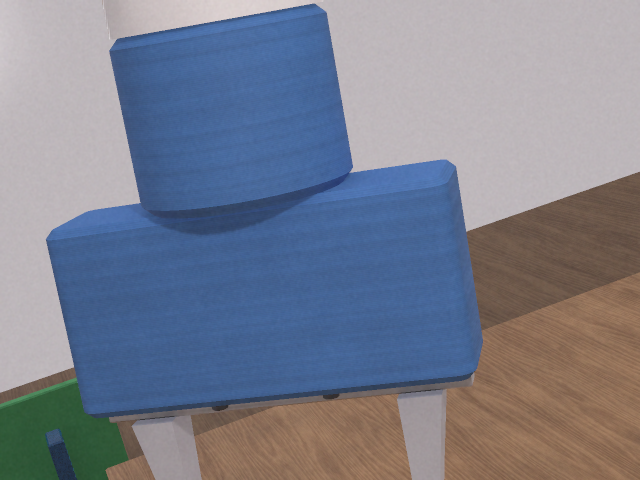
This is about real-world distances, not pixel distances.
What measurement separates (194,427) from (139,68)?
3344mm

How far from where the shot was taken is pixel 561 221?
4.692 metres

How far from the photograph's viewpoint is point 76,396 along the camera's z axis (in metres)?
3.172

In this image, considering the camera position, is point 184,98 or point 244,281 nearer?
point 184,98

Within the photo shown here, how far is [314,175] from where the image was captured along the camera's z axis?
0.335 m

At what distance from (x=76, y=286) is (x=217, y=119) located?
7.2 centimetres

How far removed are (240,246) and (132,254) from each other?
0.032 meters

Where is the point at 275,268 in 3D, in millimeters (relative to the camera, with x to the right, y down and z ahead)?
(-13, 8, 344)

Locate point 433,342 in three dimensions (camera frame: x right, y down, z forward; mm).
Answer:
(32, 29, 340)

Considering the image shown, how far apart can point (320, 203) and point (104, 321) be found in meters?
0.075

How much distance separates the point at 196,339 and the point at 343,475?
0.578m

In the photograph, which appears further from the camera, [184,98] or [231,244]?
[231,244]

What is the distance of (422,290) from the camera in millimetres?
337

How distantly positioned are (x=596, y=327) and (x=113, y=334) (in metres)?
0.769

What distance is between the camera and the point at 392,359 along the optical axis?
34.4 cm

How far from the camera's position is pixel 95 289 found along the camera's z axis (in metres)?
0.357

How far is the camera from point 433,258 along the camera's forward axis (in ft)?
1.098

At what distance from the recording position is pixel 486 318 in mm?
3847

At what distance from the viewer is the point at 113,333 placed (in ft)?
1.177

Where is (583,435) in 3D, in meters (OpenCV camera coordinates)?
(0.187, 0.139, 0.869)
